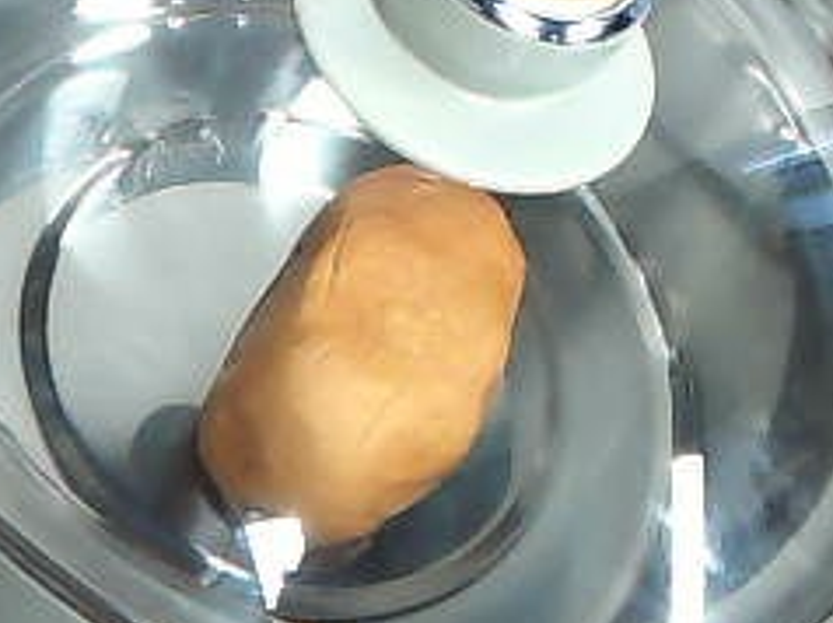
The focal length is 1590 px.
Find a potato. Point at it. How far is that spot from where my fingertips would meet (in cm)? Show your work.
Where the fingertips would meet: at (396, 468), depth ≈ 12.3 cm
Potato: at (351, 390), depth ≈ 32.1 cm
Forward = object depth - fingertip depth = 32.1 - 12.3 = 19.8 cm
Right of the fingertips ≈ -0.8 cm
Down from the fingertips ≈ 3.2 cm
Total distance = sqrt(forward^2 + right^2 + down^2) = sqrt(19.8^2 + (-0.8)^2 + 3.2^2) = 20.1 cm
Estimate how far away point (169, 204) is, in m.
0.412
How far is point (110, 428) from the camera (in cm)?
37.2
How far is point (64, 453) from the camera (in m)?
0.358
